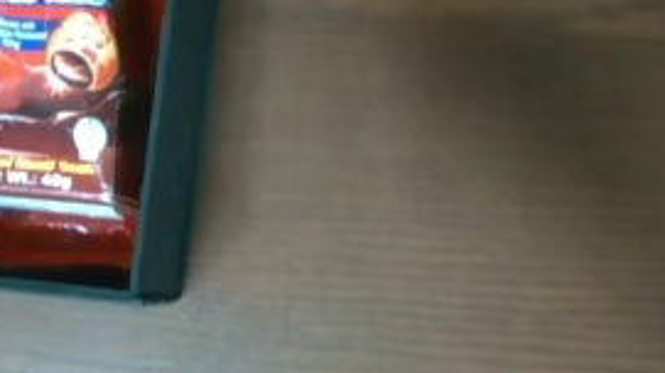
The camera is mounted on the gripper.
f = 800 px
distance from camera to point x=536, y=60 in cm? Leave out the unit.
33.8
Let me know the depth of point x=305, y=153. Use cm. Leave out the unit.
32.9
Which is the more distant of point x=141, y=273 and point x=472, y=325?
point x=472, y=325
how far away is point x=523, y=371 from point x=141, y=273
Use cm. Leave out the unit.
16.1
What distance separates point x=433, y=366 from the camera in cm? Leave out the unit.
32.0
What's the z-distance of point x=523, y=371 from the camera in cm? Leave out the unit.
32.1
What is the true 3D distance from point x=433, y=366 to point x=472, y=325 in cm? Leave out the unit.
2.3
